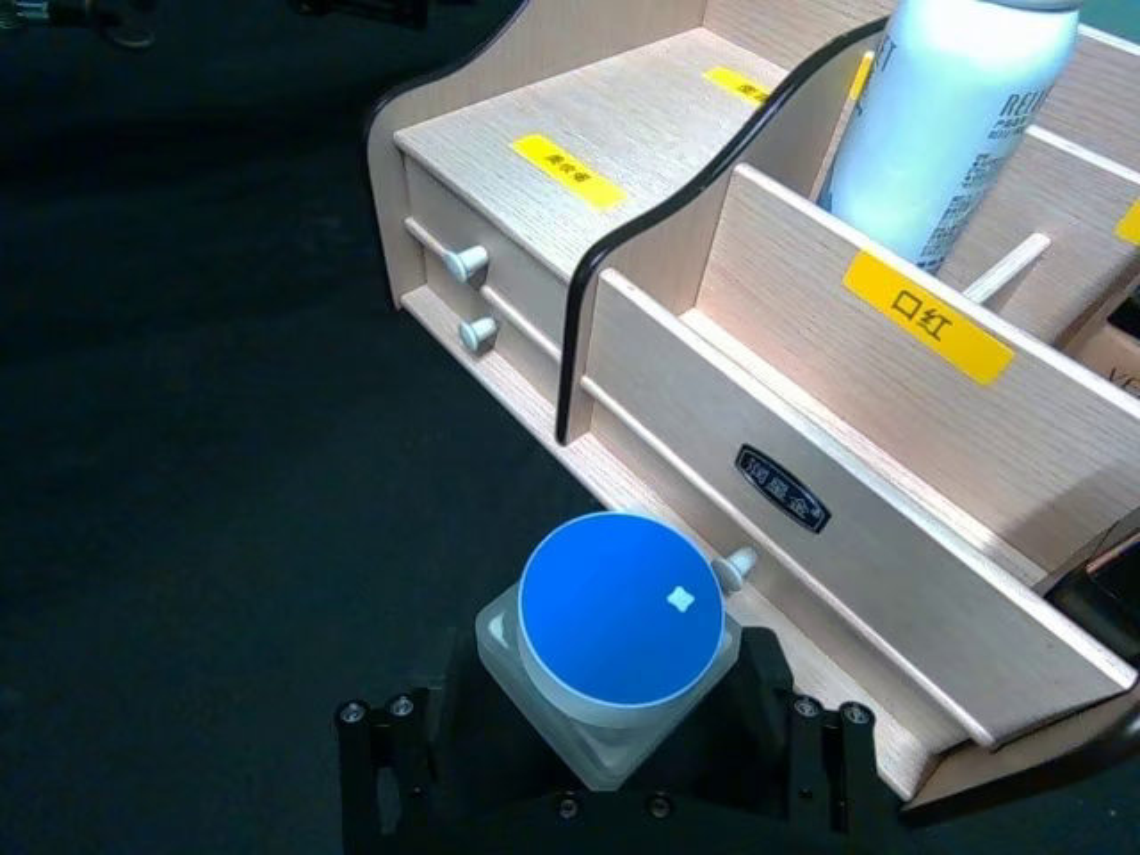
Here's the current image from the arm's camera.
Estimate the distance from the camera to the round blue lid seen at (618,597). ~18.0 centimeters
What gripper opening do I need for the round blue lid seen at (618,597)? ~5.2 centimeters
